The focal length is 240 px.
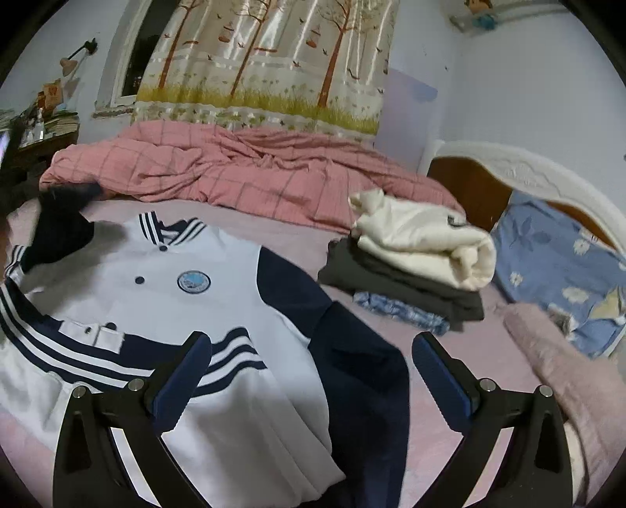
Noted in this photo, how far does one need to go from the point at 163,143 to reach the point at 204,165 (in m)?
0.200

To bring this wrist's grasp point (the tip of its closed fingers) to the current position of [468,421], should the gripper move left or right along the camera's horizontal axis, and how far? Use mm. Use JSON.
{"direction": "right", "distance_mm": 49}

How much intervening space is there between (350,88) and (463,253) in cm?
111.7

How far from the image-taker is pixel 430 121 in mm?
1207

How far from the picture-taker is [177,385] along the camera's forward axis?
0.068 m

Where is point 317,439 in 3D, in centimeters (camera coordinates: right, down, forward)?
(0.4, 16.0, 17.6)

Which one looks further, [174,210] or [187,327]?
[174,210]

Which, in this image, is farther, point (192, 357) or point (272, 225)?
point (272, 225)

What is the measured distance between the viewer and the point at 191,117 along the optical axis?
971 millimetres

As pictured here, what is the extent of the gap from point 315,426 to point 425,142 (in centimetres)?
160.1

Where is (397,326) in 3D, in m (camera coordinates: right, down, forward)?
(0.149, 0.111, 0.396)

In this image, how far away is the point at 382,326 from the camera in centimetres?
38.8

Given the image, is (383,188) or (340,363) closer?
(340,363)

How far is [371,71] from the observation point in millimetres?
971

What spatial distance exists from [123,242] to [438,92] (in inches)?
68.98

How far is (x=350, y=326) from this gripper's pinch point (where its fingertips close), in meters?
0.166

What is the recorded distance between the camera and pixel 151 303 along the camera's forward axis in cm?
29.2

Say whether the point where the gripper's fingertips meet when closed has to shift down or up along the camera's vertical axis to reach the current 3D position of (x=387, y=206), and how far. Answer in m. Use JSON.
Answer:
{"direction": "up", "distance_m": 0.131}

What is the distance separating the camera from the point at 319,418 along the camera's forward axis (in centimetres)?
19.7

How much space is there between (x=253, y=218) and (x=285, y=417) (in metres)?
0.536

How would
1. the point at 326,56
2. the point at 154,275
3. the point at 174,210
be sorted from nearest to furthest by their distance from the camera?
the point at 154,275, the point at 174,210, the point at 326,56

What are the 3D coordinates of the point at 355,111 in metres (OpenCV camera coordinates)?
(0.218, -0.789, 1.062)

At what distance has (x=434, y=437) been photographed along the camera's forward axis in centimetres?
20.5

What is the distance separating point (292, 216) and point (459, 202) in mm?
899

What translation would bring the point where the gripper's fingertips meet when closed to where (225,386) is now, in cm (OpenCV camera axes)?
(-8.8, 8.7, 7.8)

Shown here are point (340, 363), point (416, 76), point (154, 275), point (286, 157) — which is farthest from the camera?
point (416, 76)

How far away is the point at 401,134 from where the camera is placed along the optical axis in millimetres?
1236
